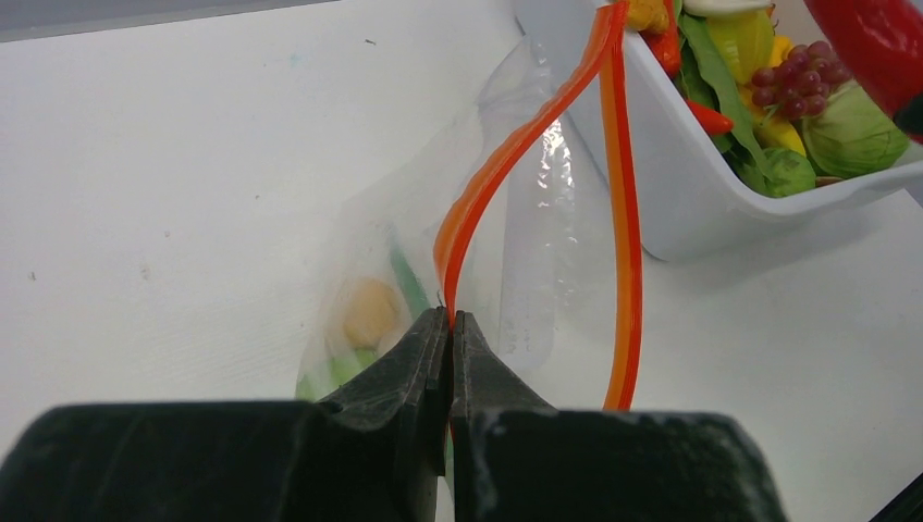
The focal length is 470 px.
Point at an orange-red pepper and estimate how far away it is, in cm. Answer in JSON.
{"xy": [716, 122], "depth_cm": 35.9}
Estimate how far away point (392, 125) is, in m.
0.47
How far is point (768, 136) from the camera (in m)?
0.45
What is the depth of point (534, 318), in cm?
41.3
